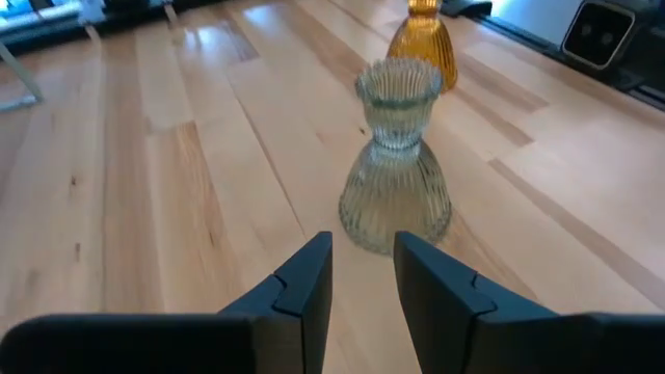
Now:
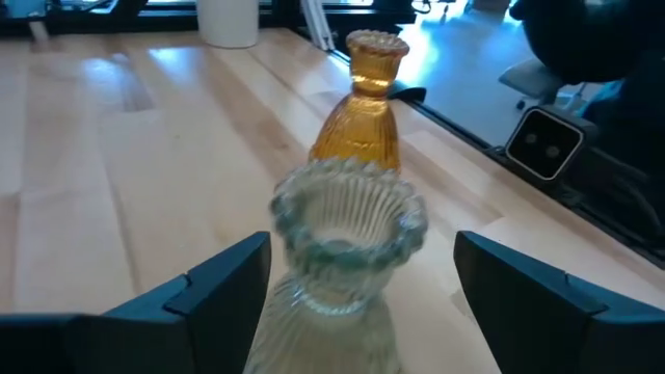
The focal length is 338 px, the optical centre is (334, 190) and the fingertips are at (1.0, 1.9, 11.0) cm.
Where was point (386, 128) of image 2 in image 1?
[441, 41]
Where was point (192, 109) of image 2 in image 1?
[287, 53]
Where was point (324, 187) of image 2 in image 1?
[381, 76]
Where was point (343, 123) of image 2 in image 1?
[404, 42]
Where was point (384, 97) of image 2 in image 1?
[438, 14]
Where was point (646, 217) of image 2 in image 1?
out of view
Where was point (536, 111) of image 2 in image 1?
[589, 2]
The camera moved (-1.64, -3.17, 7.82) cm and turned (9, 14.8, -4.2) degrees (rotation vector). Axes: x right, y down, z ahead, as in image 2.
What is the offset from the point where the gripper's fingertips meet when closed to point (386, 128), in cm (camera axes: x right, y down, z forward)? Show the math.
In image 1: (441, 41)
Lens distortion: small
Without the rotation = (441, 41) rotated by (-9, -14.8, 4.2) degrees = (355, 111)
Shift in x = 355 - 386 = -31 px
Pixels from centre = 355 - 334 = 21 px
Depth = (focal length * move right - pixels from centre * move ahead) / shift = (338 * (-1.64) - 21 * 7.82) / (-31) = (-554.32 - 164.22) / (-31) = -718.54 / (-31) = 23.2 cm
Right of the camera = (x - centre x) * depth / focal length = (386 - 334) * 23.2 / 338 = 3.6 cm
Down from the camera = (y - centre y) * depth / focal length = (128 - 190) * 23.2 / 338 = -4.3 cm
Offset = (right, down, depth) - fingertips = (3.6, -4.3, 23.2) - (1.0, 1.9, 11.0) = (2.6, -6.2, 12.2) cm
Would closing now pinch that exact spot? no
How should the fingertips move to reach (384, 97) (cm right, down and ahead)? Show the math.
In image 1: (438, 14)
Lens distortion: small
Without the rotation = (438, 14) rotated by (-9, -14.8, 4.2) degrees = (353, 87)
Shift in x = 353 - 384 = -31 px
Pixels from centre = 353 - 334 = 19 px
Depth = (focal length * move right - pixels from centre * move ahead) / shift = (338 * (-1.64) - 19 * 7.82) / (-31) = (-554.32 - 148.58) / (-31) = -702.9 / (-31) = 22.7 cm
Right of the camera = (x - centre x) * depth / focal length = (384 - 334) * 22.7 / 338 = 3.4 cm
Down from the camera = (y - centre y) * depth / focal length = (97 - 190) * 22.7 / 338 = -6.2 cm
Offset = (right, down, depth) - fingertips = (3.4, -6.2, 22.7) - (1.0, 1.9, 11.0) = (2.4, -8.1, 11.7) cm
Would closing now pinch that exact spot? no
